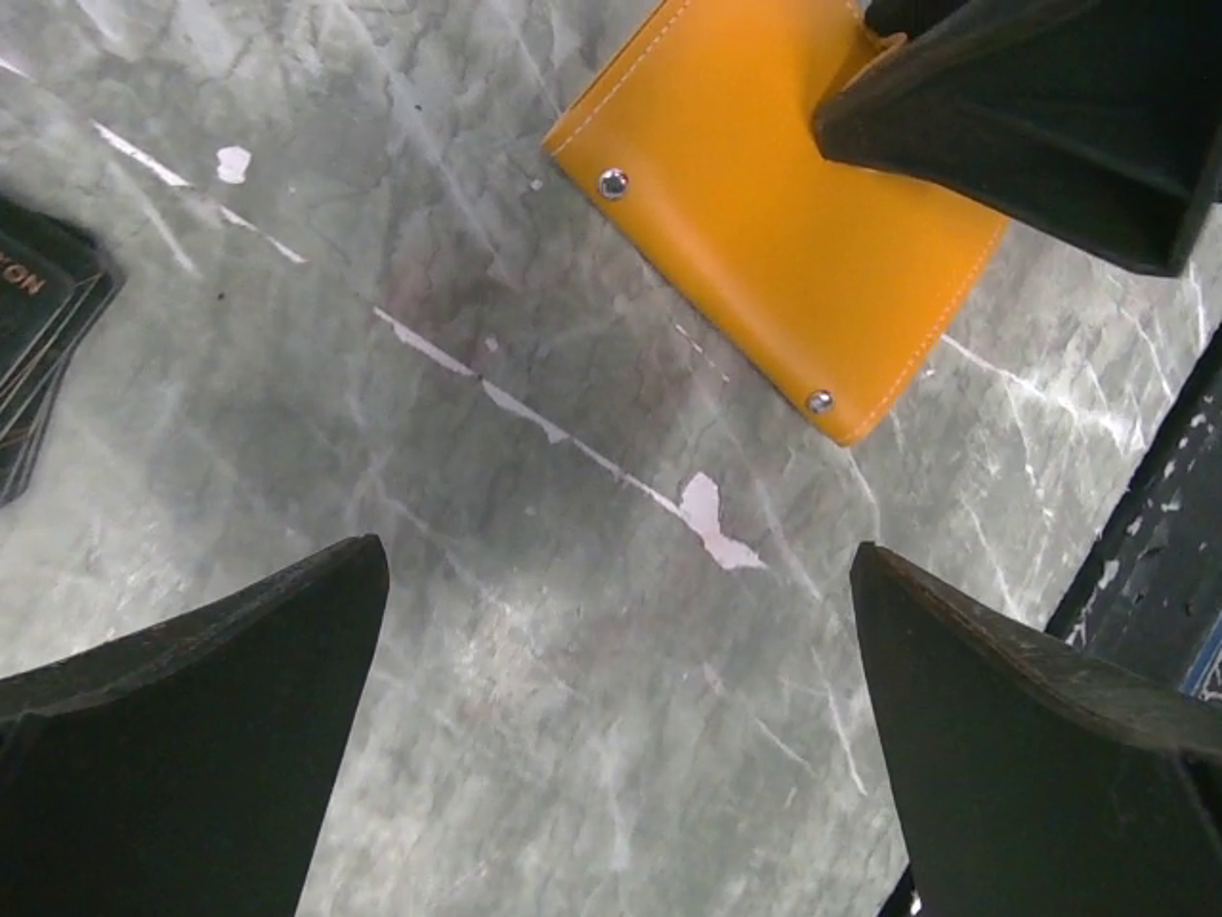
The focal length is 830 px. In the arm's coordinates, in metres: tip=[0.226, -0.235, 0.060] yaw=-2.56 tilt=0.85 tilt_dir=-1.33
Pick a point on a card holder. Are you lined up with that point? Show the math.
Card holder: at (821, 253)
Going straight down, the gripper lands at: (550, 518)
Gap right in the picture ~ 0.062 m
Gap up in the picture ~ 0.063 m
Picture right, in the arm's axes = (cos(yaw), sin(yaw)) = (cos(-2.56), sin(-2.56)) = (-0.836, -0.549)
Picture up, in the arm's axes = (-sin(yaw), cos(yaw)) = (0.549, -0.836)
Move = gap right * picture right + gap up * picture up = 0.062 * (-0.836, -0.549) + 0.063 * (0.549, -0.836) = (-0.017, -0.087) m
Goal = tip + move = (0.226, -0.235) + (-0.017, -0.087) = (0.209, -0.322) m
Distance to move = sqrt((-0.017)**2 + (-0.087)**2) = 0.089 m
Lined up (within 0.02 m)? 0.089 >= 0.02, so no
